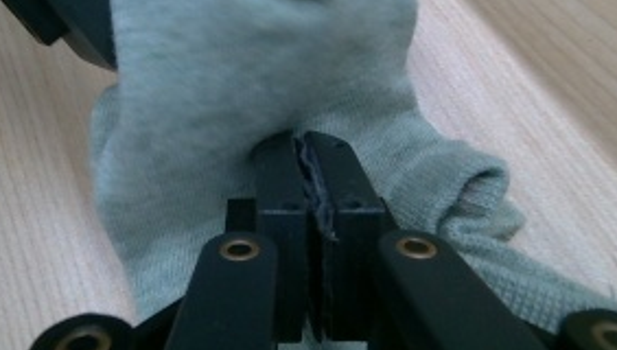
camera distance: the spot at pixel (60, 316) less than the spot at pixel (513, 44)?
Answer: Yes
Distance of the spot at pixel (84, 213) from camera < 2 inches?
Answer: No
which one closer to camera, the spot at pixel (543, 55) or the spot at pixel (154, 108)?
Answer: The spot at pixel (154, 108)
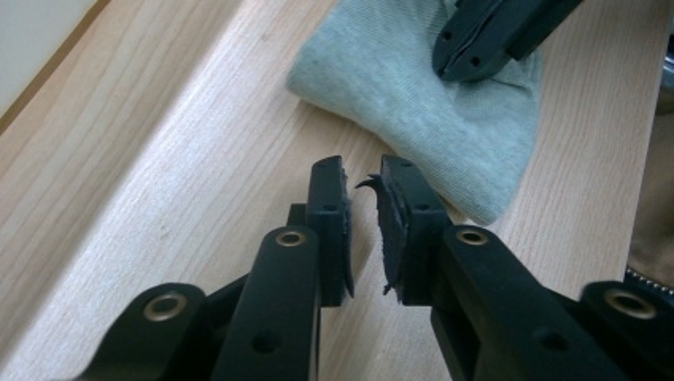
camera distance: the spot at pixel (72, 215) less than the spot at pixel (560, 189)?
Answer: Yes
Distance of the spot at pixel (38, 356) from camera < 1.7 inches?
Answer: No
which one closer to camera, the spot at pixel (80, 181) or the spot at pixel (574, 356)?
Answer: The spot at pixel (574, 356)
